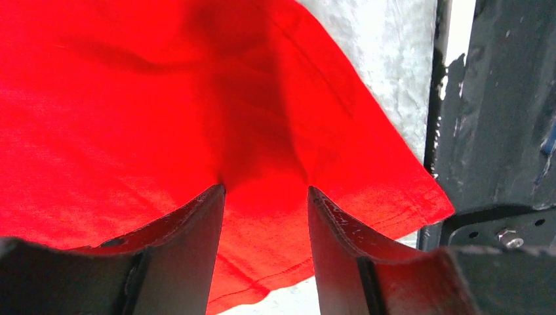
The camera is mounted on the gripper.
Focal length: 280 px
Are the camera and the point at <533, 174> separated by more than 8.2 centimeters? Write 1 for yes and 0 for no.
1
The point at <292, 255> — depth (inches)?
7.5 inches
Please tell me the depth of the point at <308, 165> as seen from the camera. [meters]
0.149 meters
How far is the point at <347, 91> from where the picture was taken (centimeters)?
12.8 centimeters
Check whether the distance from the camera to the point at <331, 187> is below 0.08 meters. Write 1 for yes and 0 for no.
0
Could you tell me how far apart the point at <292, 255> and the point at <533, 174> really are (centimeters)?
15.2 centimeters
